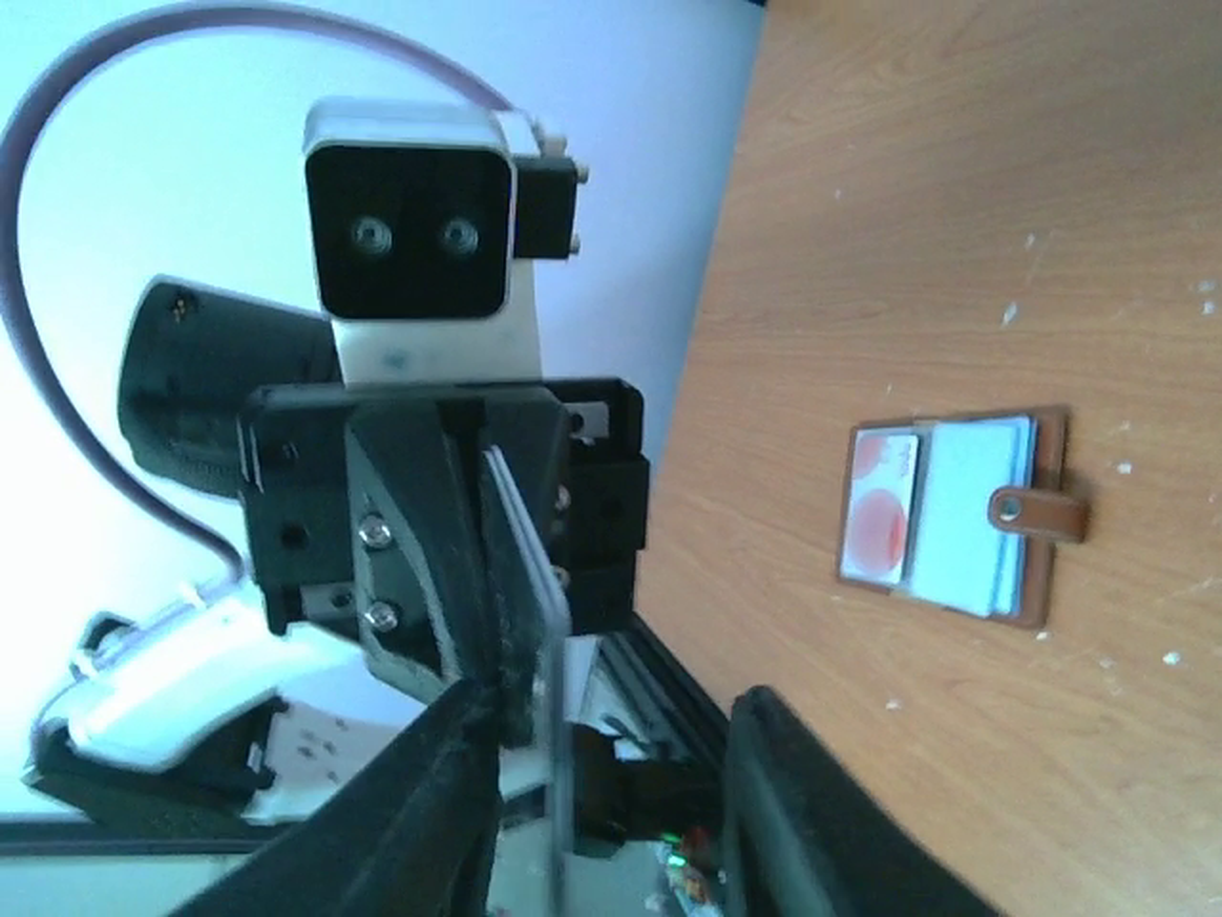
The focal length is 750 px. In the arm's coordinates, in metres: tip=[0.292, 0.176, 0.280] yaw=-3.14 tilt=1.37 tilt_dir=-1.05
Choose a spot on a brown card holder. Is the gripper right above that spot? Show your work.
Brown card holder: pixel (1037, 511)
Where the gripper would land: right of the picture
Gap right in the picture: about -0.120 m
Gap up in the picture: about 0.128 m
Picture right, in the arm's axes = (cos(yaw), sin(yaw)) = (cos(-3.14), sin(-3.14)) = (-1.000, -0.002)
Picture up, in the arm's axes = (-sin(yaw), cos(yaw)) = (0.002, -1.000)
Move = gap right * picture right + gap up * picture up = -0.120 * (-1.000, -0.002) + 0.128 * (0.002, -1.000) = (0.120, -0.128) m
Target = tip + move = (0.292, 0.176) + (0.120, -0.128) = (0.412, 0.048) m
Length of the move = sqrt(0.120^2 + (-0.128)^2) = 0.175 m
Lined up (within 0.02 m)? 0.175 >= 0.02, so no
